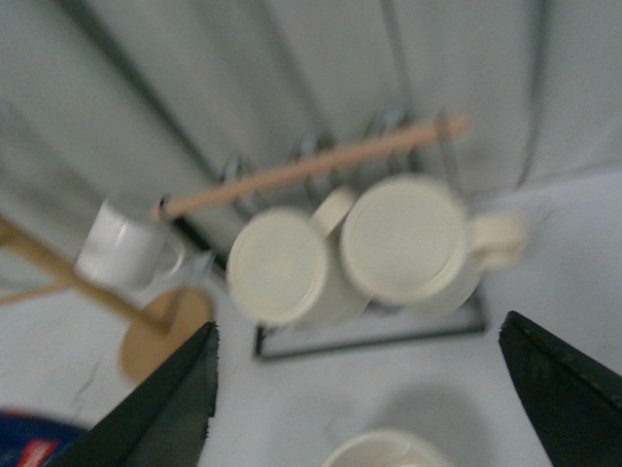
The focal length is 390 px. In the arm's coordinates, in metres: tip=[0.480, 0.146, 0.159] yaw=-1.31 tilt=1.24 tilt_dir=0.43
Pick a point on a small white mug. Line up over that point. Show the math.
Small white mug: pixel (413, 248)
Going straight down, the gripper lands at: (465, 464)
Gap right in the picture: about 0.011 m (measured parallel to the ground, though from here the point appears left of the landing spot)
Gap up in the picture: about 0.079 m
Picture right, in the arm's axes = (cos(yaw), sin(yaw)) = (cos(-1.31), sin(-1.31)) = (0.258, -0.966)
Picture up, in the arm's axes = (-sin(yaw), cos(yaw)) = (0.966, 0.258)
Move = gap right * picture right + gap up * picture up = 0.011 * (0.258, -0.966) + 0.079 * (0.966, 0.258) = (0.079, 0.010) m
New position = tip + move = (0.480, 0.146) + (0.079, 0.010) = (0.559, 0.156) m
Distance to move = sqrt(0.079^2 + 0.010^2) = 0.080 m
Lined up before the move (within 0.02 m)? 0.080 >= 0.02, so no
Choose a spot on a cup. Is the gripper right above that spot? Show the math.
Cup: pixel (286, 276)
Going straight down, the gripper lands at: (465, 464)
Gap right in the picture: about -0.065 m
Gap up in the picture: about 0.081 m
Picture right, in the arm's axes = (cos(yaw), sin(yaw)) = (cos(-1.31), sin(-1.31)) = (0.258, -0.966)
Picture up, in the arm's axes = (-sin(yaw), cos(yaw)) = (0.966, 0.258)
Move = gap right * picture right + gap up * picture up = -0.065 * (0.258, -0.966) + 0.081 * (0.966, 0.258) = (0.061, 0.084) m
New position = tip + move = (0.480, 0.146) + (0.061, 0.084) = (0.541, 0.230) m
Distance to move = sqrt(0.061^2 + 0.084^2) = 0.104 m
Lined up (within 0.02 m)? 0.104 >= 0.02, so no
